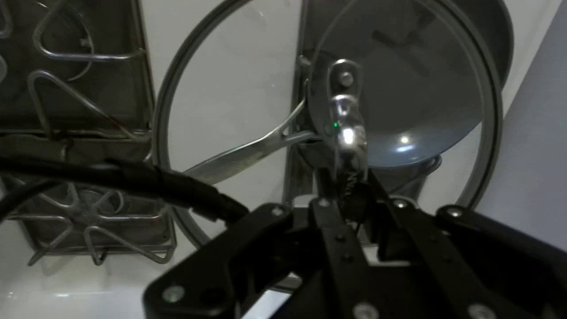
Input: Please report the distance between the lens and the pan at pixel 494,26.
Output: 14.2 inches
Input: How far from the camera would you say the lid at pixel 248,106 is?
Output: 16.3 inches
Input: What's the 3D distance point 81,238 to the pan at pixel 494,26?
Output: 24.5 inches
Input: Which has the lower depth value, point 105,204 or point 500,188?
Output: Point 105,204
